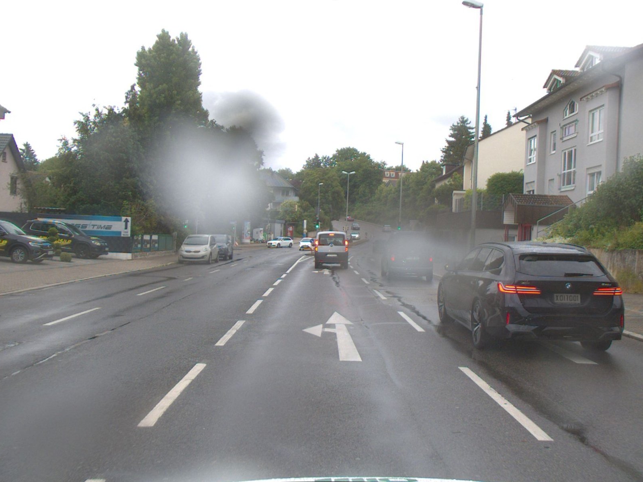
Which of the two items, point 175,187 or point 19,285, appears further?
point 175,187

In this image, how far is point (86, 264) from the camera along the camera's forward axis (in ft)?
94.0

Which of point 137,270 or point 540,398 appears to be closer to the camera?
point 540,398

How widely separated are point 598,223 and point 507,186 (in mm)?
20881

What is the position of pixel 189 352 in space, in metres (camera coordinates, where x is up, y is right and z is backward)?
(-1.42, -1.76, -8.68)

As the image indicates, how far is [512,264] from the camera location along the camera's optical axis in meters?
8.26

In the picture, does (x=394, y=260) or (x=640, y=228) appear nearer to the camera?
(x=640, y=228)

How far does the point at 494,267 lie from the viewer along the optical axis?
8427 millimetres

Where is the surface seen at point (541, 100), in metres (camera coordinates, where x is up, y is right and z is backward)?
(8.06, 13.20, -38.70)

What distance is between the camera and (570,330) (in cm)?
813

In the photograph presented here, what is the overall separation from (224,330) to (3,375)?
4.04m

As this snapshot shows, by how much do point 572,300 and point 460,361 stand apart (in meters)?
1.59

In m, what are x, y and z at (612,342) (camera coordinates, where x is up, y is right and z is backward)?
(-1.23, 3.69, -8.18)

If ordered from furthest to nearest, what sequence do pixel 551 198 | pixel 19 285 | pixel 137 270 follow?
1. pixel 551 198
2. pixel 137 270
3. pixel 19 285

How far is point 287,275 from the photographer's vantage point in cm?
2649

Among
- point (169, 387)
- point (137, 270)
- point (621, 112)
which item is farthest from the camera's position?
point (621, 112)

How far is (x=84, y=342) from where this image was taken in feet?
31.0

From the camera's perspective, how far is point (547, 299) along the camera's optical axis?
8178 millimetres

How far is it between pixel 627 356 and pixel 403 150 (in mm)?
54505

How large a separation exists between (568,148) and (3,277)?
98.4ft

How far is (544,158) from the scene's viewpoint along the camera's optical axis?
133ft

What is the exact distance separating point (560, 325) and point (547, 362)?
48 cm

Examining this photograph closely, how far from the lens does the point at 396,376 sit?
735cm
